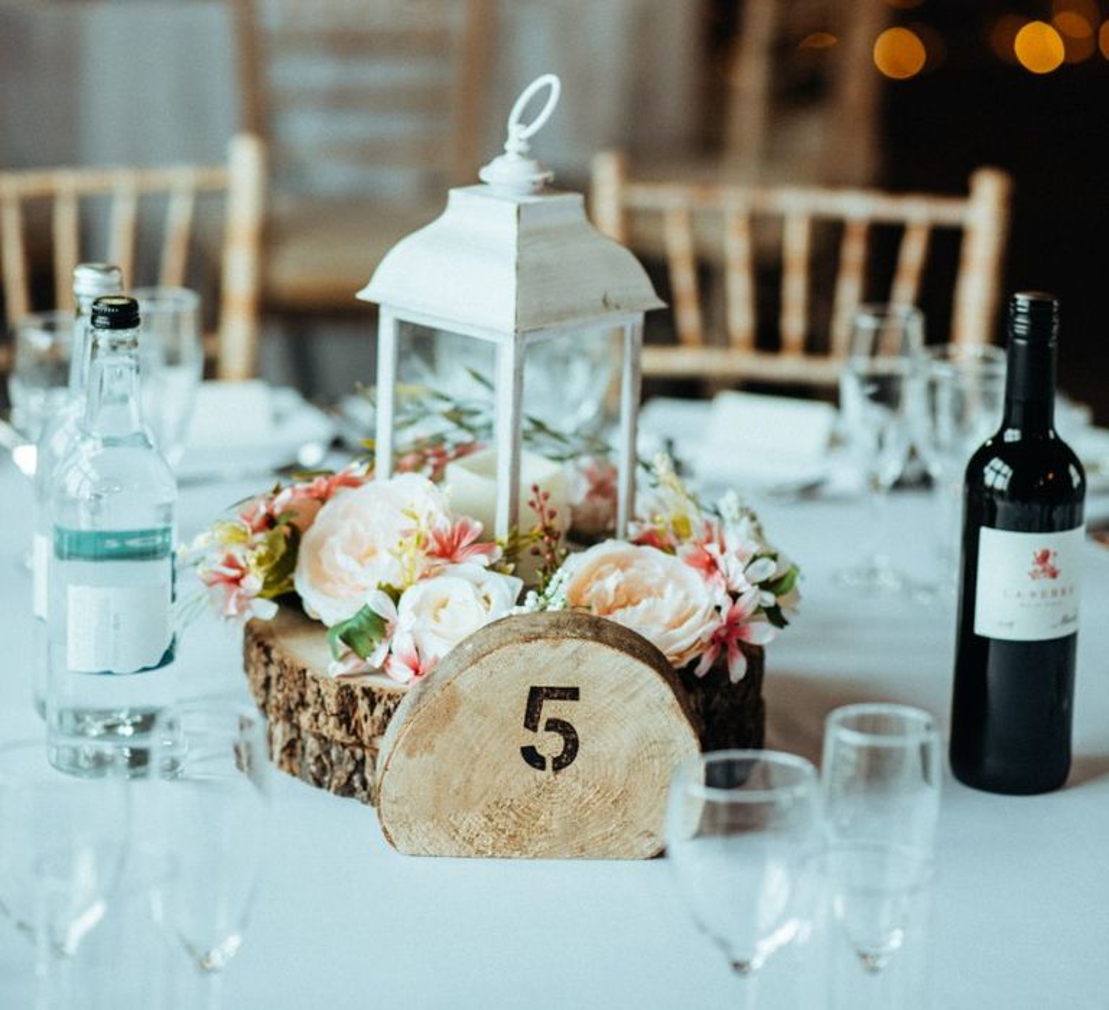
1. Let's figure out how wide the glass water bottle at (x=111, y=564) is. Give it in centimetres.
roughly 7.2 cm
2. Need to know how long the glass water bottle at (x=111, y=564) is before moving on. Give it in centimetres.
roughly 28.3 cm
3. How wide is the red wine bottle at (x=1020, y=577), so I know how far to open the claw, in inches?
roughly 2.6 in
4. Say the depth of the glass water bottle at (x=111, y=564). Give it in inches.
roughly 67.4 in
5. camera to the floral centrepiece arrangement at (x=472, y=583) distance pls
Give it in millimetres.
roughly 1719 mm
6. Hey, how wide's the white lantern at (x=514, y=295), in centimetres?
roughly 17.7 cm
